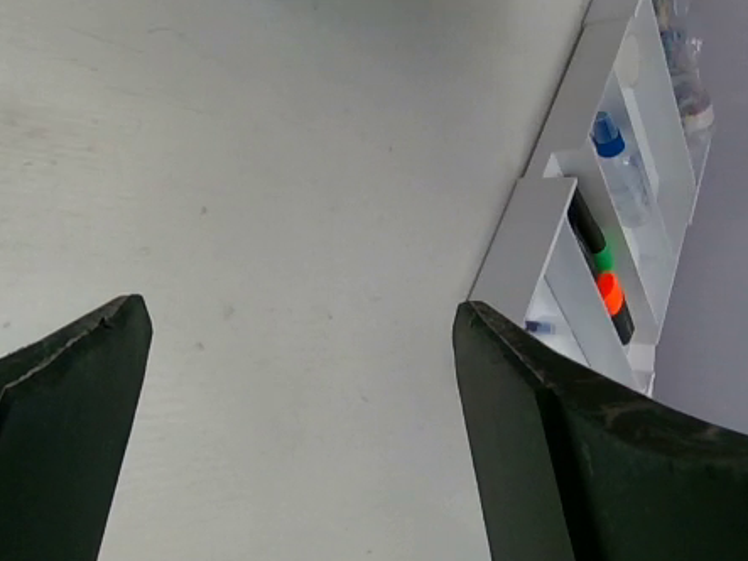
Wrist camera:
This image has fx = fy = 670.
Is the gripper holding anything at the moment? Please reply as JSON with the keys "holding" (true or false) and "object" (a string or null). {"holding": false, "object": null}
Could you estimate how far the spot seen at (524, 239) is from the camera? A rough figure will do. Looking through the camera, the spot seen at (524, 239) is about 44 centimetres away.
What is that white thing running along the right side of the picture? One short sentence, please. It is a white, stepped organizer with open compartments.
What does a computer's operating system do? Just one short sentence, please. It manages the computer's hardware and lets other programs run on it.
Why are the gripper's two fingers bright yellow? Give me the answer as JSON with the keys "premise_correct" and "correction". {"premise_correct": false, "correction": "The gripper's fingers are not bright yellow; they are dark, close to black."}
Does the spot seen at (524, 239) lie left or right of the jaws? The spot seen at (524, 239) lies to the gripper's right.
